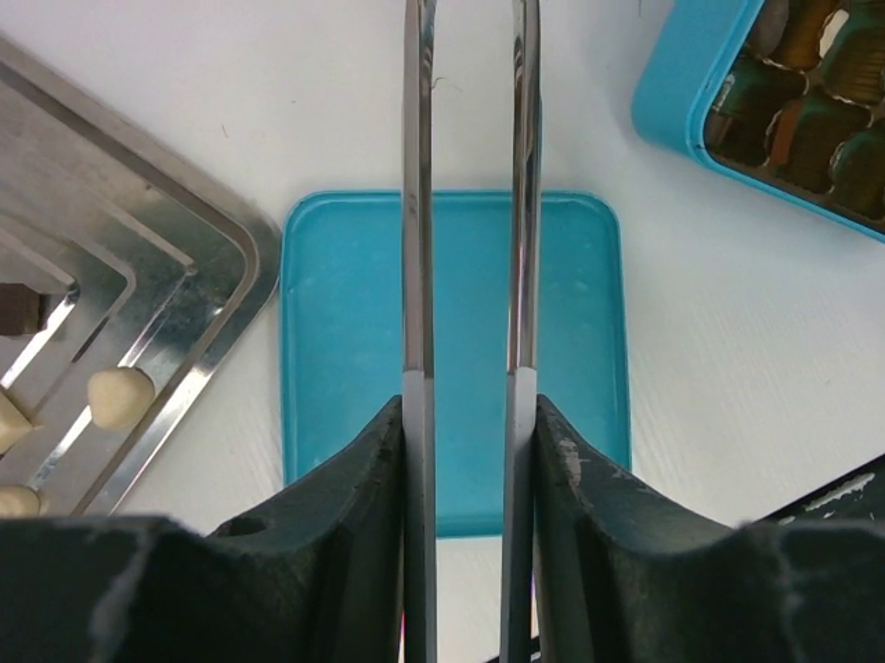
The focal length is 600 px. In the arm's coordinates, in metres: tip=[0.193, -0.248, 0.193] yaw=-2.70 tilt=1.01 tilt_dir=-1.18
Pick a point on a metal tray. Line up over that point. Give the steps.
Metal tray: pixel (60, 206)
Where the gripper would land: (444, 410)
Gap right in the image: about -0.209 m
Gap up in the image: about 0.109 m
Image right, in the arm's axes = (cos(yaw), sin(yaw)) = (cos(-2.70), sin(-2.70)) = (-0.904, -0.427)
Image up, in the arm's axes = (-sin(yaw), cos(yaw)) = (0.427, -0.904)
Move = gap right * image right + gap up * image up = -0.209 * (-0.904, -0.427) + 0.109 * (0.427, -0.904) = (0.235, -0.009) m
Goal = tip + move = (0.193, -0.248) + (0.235, -0.009) = (0.428, -0.257) m
Length of the move = sqrt(0.235^2 + (-0.009)^2) = 0.235 m
Lined up to begin with (within 0.02 m)? 0.235 >= 0.02, so no
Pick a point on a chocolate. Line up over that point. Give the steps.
Chocolate: pixel (2, 303)
Where the gripper would land: (444, 410)
Gap right in the image: about -0.221 m
Gap up in the image: about 0.052 m
Image right, in the arm's axes = (cos(yaw), sin(yaw)) = (cos(-2.70), sin(-2.70)) = (-0.904, -0.427)
Image up, in the arm's axes = (-sin(yaw), cos(yaw)) = (0.427, -0.904)
Move = gap right * image right + gap up * image up = -0.221 * (-0.904, -0.427) + 0.052 * (0.427, -0.904) = (0.222, 0.047) m
Goal = tip + move = (0.193, -0.248) + (0.222, 0.047) = (0.415, -0.201) m
Length of the move = sqrt(0.222^2 + 0.047^2) = 0.227 m
Lined up to begin with (within 0.02 m)? 0.227 >= 0.02, so no
